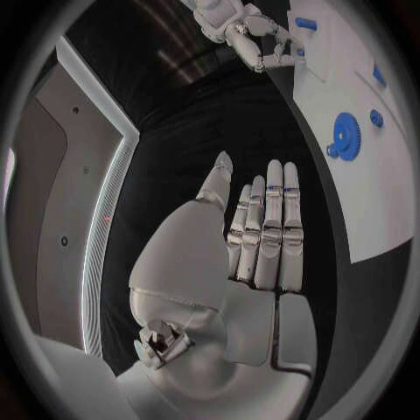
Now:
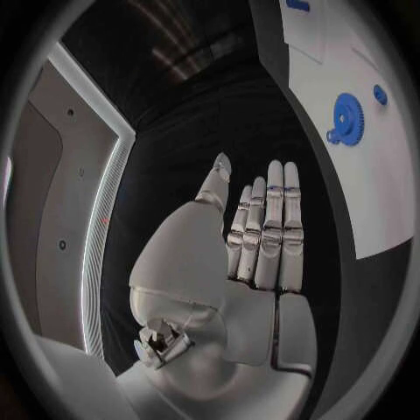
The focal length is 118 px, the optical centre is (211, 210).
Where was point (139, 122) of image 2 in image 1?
[144, 122]
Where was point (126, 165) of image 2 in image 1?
[129, 165]
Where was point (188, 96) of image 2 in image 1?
[193, 100]
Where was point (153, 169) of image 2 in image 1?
[157, 170]
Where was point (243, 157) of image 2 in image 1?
[246, 163]
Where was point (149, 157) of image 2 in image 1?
[153, 158]
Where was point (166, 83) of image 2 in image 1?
[171, 86]
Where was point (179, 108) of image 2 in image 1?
[184, 111]
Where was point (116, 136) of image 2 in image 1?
[121, 135]
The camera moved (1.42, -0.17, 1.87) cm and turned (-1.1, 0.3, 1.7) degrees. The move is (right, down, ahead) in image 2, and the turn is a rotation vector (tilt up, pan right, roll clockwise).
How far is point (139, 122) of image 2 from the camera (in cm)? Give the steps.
In image 1: (144, 122)
Lens distortion: too large to triangulate
Depth by eye ≈ 137.2 cm
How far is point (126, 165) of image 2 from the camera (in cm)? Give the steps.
In image 1: (129, 165)
Lens distortion: too large to triangulate
Depth by eye ≈ 128.5 cm
